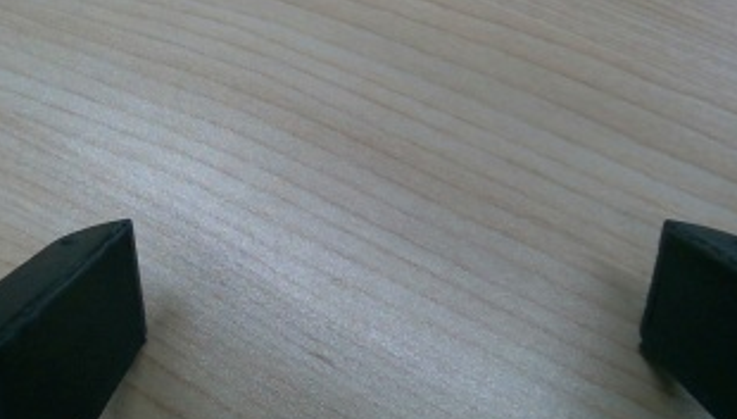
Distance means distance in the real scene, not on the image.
How far do you reckon pixel (x=678, y=236) is from pixel (x=481, y=351)?
=> 1.5 in
How far do you reckon pixel (x=219, y=94) is from pixel (x=707, y=308)?
=> 4.1 in
How far do you reckon pixel (x=367, y=251) is from pixel (x=293, y=141)?
=> 1.2 in
What's the depth of pixel (x=481, y=351) in this frame?
=> 3.8 in
What's the distance from my viewpoint to pixel (x=219, y=94)?
=> 4.7 in
